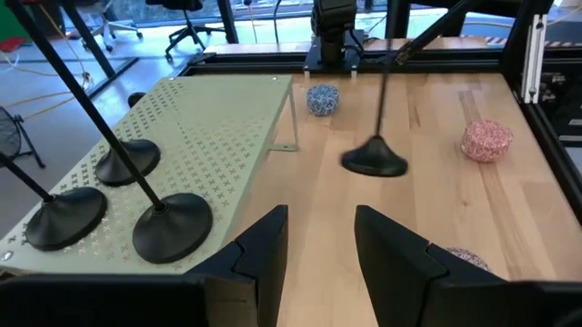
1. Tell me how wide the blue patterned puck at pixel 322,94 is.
About 5.9 centimetres
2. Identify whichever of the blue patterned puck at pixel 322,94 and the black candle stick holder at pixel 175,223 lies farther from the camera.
The blue patterned puck
